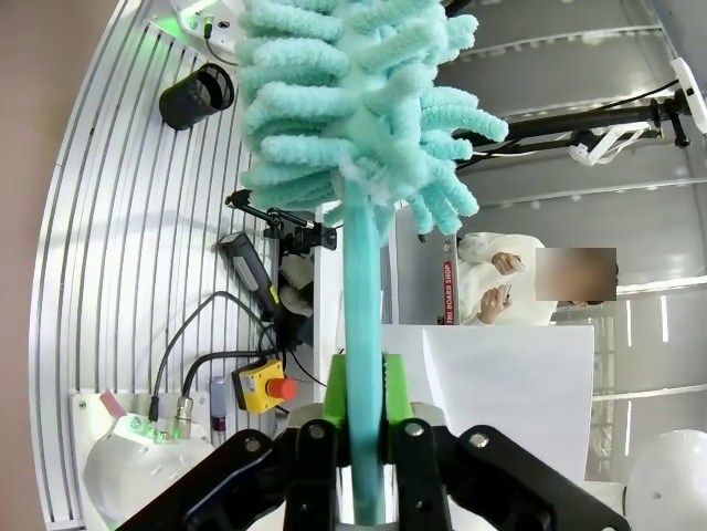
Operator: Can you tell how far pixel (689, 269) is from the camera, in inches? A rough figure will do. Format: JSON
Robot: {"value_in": 68}
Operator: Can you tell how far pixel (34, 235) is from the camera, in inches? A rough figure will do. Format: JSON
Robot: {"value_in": 11}
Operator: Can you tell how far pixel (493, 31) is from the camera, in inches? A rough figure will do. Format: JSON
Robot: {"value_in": 110}
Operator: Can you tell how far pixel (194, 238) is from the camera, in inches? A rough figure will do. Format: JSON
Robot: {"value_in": 25}
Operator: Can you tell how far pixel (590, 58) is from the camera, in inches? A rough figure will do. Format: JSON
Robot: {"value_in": 90}
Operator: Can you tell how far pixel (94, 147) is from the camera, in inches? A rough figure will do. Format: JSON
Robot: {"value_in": 18}
